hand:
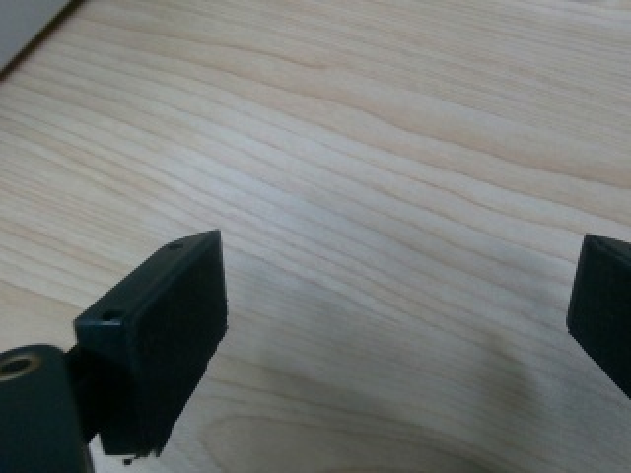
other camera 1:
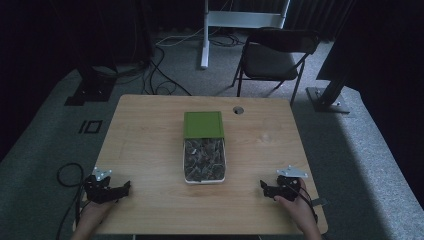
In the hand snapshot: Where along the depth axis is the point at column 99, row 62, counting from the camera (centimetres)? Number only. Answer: 18
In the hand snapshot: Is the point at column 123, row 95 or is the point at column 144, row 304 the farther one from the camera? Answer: point at column 123, row 95
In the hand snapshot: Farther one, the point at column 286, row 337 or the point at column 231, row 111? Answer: point at column 231, row 111
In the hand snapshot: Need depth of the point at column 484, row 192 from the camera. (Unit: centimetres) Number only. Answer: 14
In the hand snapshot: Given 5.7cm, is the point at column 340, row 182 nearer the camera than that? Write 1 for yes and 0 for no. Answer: 0
